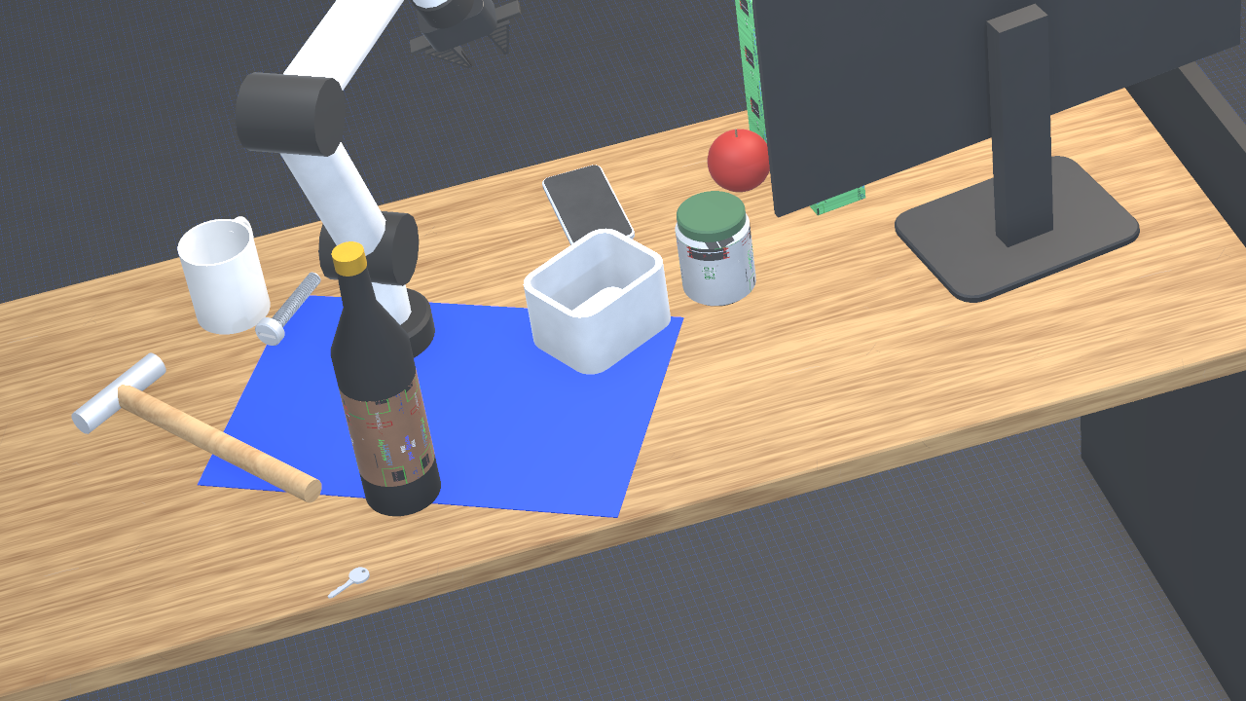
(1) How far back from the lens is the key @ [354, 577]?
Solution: 266 cm
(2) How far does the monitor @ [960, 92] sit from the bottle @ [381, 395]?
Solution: 67 cm
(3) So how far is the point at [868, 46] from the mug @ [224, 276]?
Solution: 72 cm
